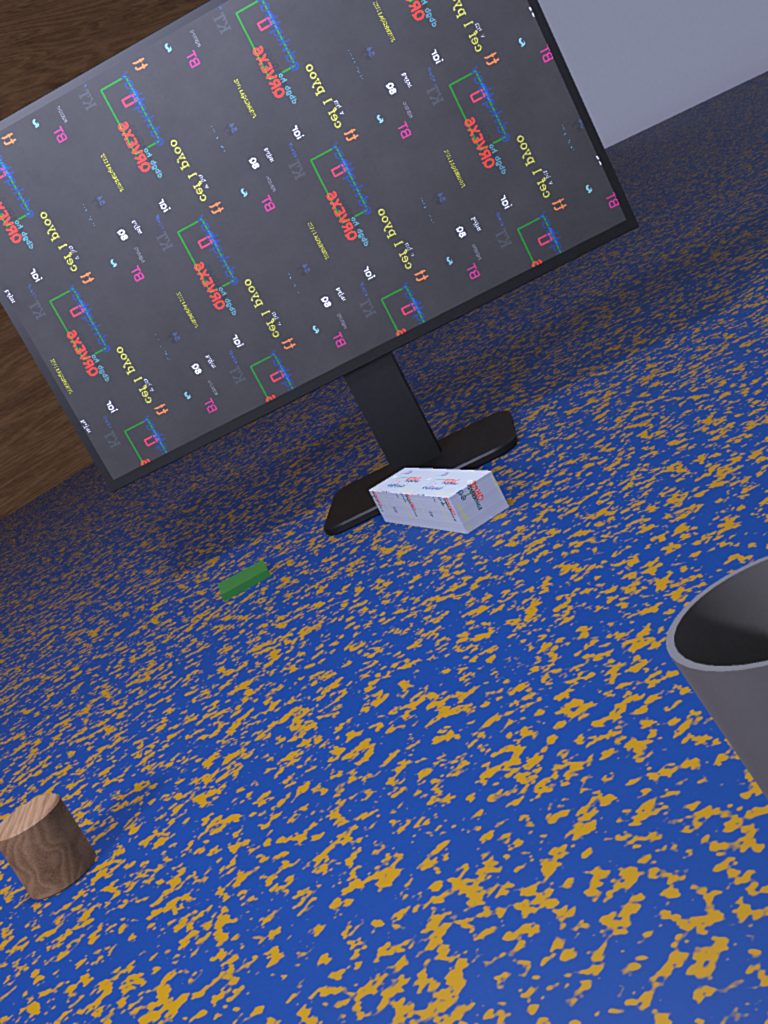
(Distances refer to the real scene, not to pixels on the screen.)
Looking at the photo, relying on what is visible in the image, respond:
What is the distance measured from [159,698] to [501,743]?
18.01 inches

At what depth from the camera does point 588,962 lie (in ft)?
1.50

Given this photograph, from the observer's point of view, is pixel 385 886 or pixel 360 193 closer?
pixel 385 886

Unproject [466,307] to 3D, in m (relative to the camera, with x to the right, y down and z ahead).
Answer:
(0.085, -0.210, 1.268)

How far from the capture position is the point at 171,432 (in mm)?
1319

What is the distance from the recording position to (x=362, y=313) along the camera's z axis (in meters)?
1.27

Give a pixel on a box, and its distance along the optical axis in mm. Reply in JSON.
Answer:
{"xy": [440, 498], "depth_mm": 1047}

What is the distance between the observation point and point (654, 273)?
1.78m

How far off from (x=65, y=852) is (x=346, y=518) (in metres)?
0.56

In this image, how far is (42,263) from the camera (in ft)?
4.19

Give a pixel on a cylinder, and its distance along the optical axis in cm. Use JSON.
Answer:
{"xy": [45, 846], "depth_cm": 75.2}

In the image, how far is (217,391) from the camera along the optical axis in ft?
4.28

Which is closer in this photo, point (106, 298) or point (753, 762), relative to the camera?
point (753, 762)

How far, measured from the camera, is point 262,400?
4.279 ft

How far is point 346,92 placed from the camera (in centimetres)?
121.6

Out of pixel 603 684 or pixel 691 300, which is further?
pixel 691 300

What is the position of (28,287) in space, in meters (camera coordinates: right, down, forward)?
(-0.369, -0.233, 1.283)

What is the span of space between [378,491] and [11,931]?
56.0 centimetres

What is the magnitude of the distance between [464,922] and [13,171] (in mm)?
985
